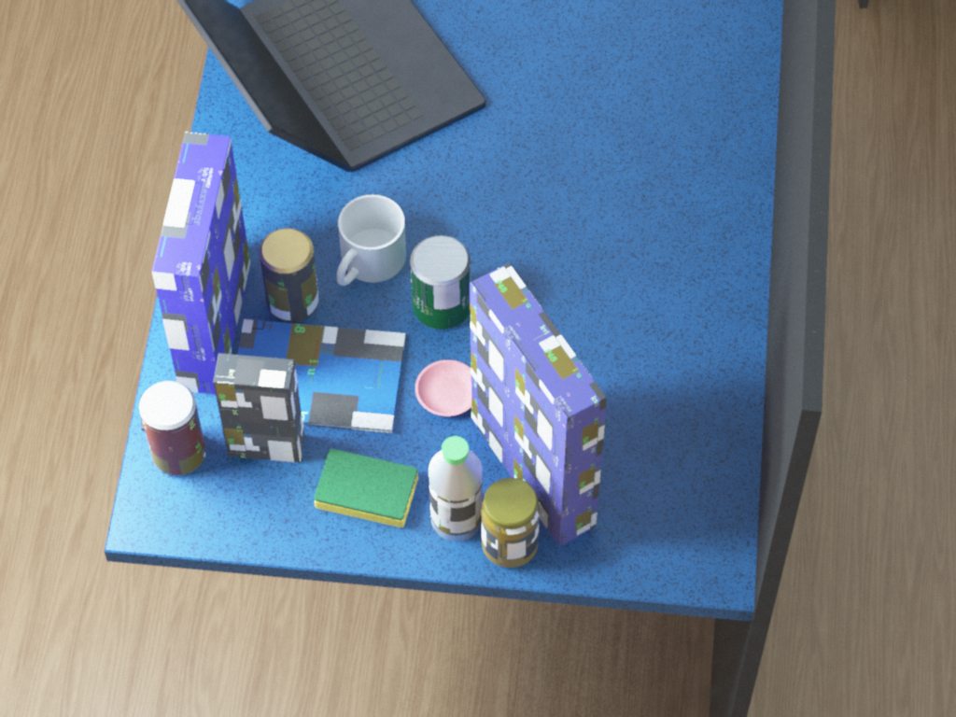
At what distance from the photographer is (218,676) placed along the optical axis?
3.550 metres

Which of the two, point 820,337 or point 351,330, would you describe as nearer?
point 820,337

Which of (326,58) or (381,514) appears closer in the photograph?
(381,514)

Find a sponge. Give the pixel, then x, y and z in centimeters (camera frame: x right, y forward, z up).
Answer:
[366, 487], at (-13.3, 280.8, -15.5)

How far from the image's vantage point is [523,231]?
3027 millimetres

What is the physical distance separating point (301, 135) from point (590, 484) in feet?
2.034

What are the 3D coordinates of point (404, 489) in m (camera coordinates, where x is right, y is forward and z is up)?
(-0.088, 2.806, -0.157)

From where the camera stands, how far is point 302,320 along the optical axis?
9.691ft

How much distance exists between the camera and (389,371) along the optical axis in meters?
2.910

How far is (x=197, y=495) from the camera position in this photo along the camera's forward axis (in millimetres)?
2832

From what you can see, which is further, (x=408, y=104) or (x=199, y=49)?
(x=199, y=49)

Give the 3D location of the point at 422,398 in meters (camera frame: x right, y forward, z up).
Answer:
(-0.068, 2.889, -0.049)

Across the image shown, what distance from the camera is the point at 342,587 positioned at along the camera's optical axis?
3625mm

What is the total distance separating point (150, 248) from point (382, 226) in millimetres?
1024

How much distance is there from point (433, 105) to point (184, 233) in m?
0.536

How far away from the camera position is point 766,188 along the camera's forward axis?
3061 millimetres

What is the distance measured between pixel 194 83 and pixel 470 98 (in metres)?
1.125

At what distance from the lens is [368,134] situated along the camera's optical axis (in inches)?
121.70

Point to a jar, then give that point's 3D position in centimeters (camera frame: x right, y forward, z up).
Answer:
(510, 522), at (3.7, 268.5, -18.7)
